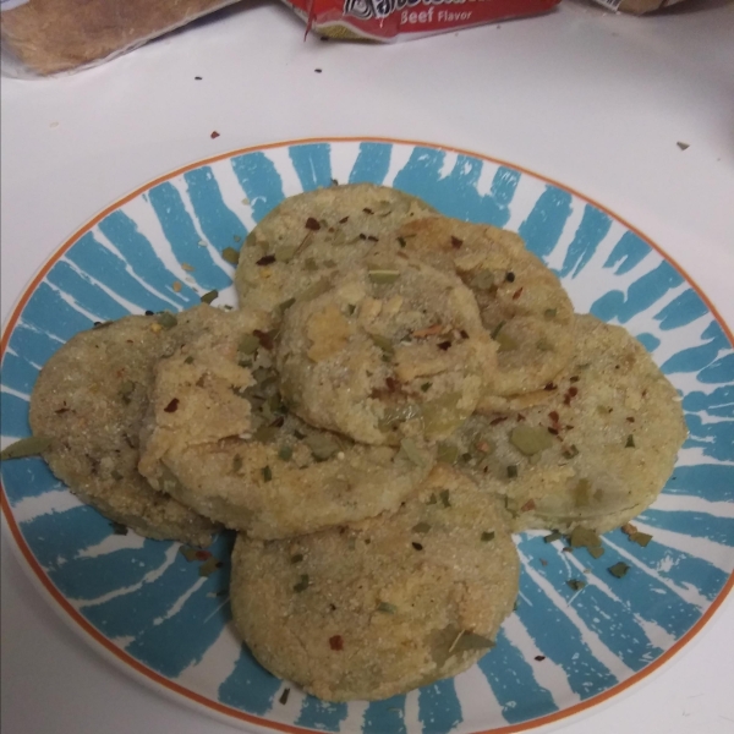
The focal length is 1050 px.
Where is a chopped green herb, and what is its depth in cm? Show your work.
Pixel: (530, 439)
Endpoints: (510, 437), (552, 442)
Size in the image = √((552 − 510)² + (442 − 437)²) = 42 px
Physical size ≈ 1.2 cm
Depth = focal length × physical size ÷ size in the image = 1050 × 1.2 ÷ 42 = 30.0 cm
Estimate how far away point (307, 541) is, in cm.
29.6
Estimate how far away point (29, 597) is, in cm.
29.5
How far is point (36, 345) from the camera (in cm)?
33.0
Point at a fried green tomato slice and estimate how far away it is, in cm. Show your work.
Pixel: (262, 444)
Endpoints: (154, 388), (392, 510)
Size in the image = √((392 − 154)² + (510 − 388)²) = 267 px
Physical size ≈ 7.4 cm
Depth = focal length × physical size ÷ size in the image = 1050 × 7.4 ÷ 267 = 29.1 cm
